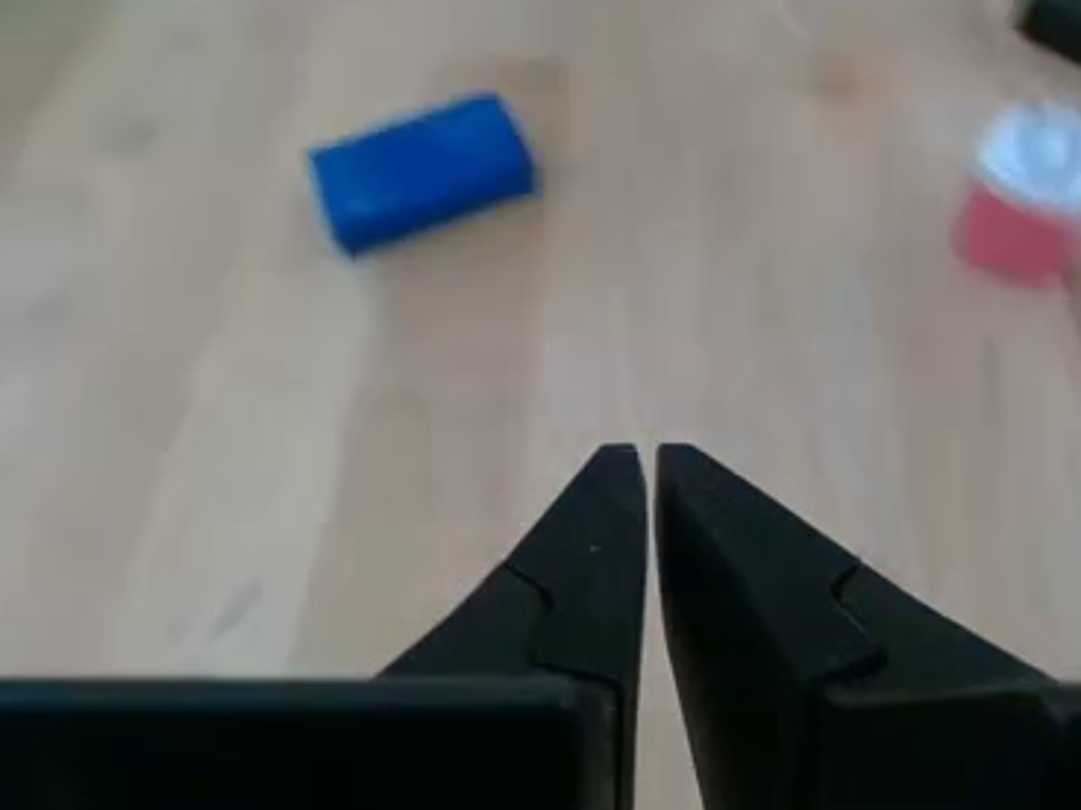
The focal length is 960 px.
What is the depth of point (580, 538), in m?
0.080
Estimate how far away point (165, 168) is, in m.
0.314
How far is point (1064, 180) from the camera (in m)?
0.226
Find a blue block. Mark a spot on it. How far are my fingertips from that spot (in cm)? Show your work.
Where the fingertips would meet: pixel (638, 474), depth ≈ 11.0 cm
Blue block: pixel (409, 177), depth ≈ 27.6 cm
Ahead = object depth - fingertip depth = 27.6 - 11.0 = 16.6 cm
Right of the fingertips ≈ -5.1 cm
Down from the fingertips ≈ -5.7 cm
Total distance = √(ahead² + right² + down²) = √(16.6² + (-5.1)² + (-5.7)²) = 18.3 cm
